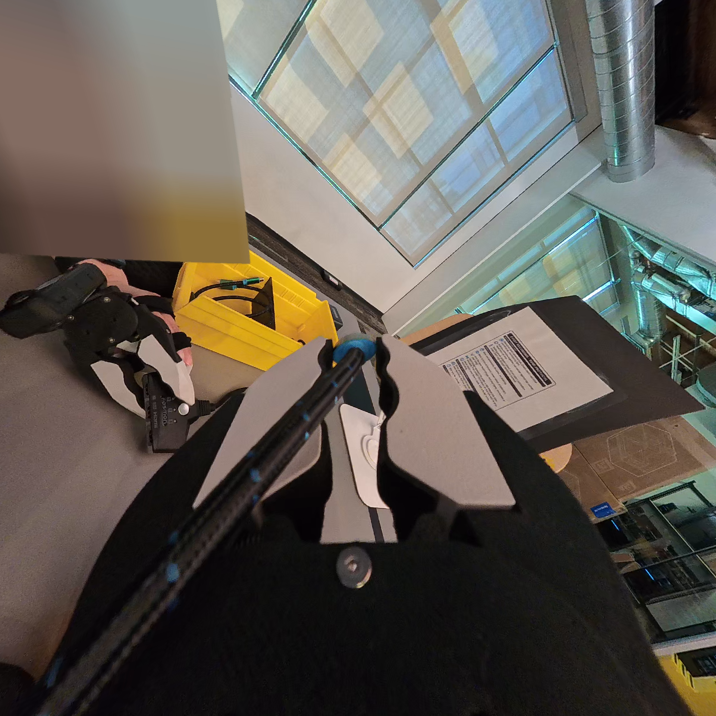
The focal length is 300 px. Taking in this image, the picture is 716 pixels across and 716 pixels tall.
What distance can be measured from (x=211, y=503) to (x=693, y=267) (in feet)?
13.892

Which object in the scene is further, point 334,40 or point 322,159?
point 322,159

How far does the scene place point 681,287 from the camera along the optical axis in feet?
10.700

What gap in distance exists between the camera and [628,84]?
2139mm

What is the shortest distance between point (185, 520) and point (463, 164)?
3.742m

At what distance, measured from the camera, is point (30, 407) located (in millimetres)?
289

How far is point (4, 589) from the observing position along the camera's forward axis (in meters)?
0.217

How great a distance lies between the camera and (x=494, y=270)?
141.57 inches

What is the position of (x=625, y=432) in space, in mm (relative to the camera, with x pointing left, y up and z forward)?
(-2151, -598, 2414)

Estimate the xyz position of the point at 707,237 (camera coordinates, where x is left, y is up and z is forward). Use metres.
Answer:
(-2.556, 0.880, 2.199)

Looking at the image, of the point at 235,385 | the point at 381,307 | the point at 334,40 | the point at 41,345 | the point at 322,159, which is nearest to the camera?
the point at 41,345

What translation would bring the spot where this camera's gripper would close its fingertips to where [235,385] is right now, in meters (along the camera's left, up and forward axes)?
(0.199, -0.052, 0.347)

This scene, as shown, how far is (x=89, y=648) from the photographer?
4.4 cm

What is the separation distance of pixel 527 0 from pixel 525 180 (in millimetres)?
1347

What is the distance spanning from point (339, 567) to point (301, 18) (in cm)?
310.3

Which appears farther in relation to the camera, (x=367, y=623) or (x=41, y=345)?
(x=41, y=345)

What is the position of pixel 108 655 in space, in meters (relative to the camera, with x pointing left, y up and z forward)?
(0.035, -0.042, 0.042)

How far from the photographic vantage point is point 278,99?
2.318 m

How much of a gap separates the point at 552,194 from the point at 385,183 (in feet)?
5.598

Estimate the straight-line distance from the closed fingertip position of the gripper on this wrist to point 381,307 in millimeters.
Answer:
3946

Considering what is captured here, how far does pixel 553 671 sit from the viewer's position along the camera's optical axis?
0.131 ft

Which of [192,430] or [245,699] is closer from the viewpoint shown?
[245,699]

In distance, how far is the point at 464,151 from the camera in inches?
116.11

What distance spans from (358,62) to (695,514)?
7.196 meters

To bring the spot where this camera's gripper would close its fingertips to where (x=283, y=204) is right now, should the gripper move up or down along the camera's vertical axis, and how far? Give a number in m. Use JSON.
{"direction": "up", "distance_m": 1.434}

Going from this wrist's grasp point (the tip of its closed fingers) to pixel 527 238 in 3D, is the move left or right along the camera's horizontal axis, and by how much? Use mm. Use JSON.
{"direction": "right", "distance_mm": 1930}

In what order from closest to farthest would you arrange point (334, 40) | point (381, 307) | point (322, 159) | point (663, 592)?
point (334, 40)
point (322, 159)
point (381, 307)
point (663, 592)
